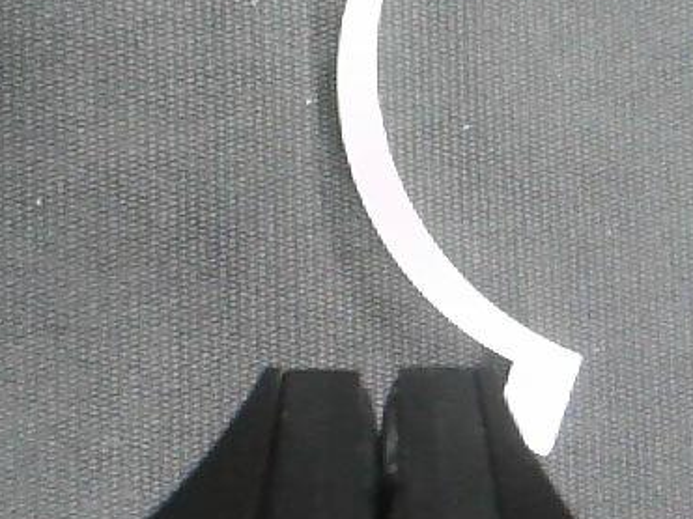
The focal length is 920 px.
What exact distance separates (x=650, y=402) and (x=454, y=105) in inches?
3.64

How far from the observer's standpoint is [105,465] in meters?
0.229

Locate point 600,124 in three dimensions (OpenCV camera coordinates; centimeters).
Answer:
(6.6, -3.5, 23.8)

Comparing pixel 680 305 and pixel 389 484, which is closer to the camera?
pixel 389 484

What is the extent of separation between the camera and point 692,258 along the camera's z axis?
0.243m

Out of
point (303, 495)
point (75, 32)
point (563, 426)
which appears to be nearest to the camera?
point (303, 495)

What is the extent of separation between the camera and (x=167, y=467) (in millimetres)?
230

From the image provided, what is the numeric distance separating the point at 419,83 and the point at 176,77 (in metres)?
0.061

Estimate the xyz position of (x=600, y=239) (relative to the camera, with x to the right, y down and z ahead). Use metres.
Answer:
(0.066, -0.005, 0.240)

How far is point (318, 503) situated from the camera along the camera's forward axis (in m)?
0.087

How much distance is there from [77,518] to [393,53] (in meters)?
0.136

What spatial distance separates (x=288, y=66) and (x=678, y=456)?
5.61 inches

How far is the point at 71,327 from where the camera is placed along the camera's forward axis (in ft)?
0.741

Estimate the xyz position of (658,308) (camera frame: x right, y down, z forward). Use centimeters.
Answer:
(8.1, 1.3, 24.3)

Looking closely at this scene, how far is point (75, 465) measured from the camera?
8.98 inches

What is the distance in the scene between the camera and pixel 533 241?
238 millimetres

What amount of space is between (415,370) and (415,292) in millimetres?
130

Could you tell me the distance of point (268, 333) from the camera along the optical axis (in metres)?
0.231

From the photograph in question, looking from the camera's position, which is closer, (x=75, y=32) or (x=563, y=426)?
(x=75, y=32)

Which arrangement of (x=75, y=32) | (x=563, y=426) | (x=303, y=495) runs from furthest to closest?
(x=563, y=426)
(x=75, y=32)
(x=303, y=495)

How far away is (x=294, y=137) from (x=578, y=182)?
7.5cm

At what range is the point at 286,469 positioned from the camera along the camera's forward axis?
0.091 meters

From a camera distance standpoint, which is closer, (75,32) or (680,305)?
(75,32)
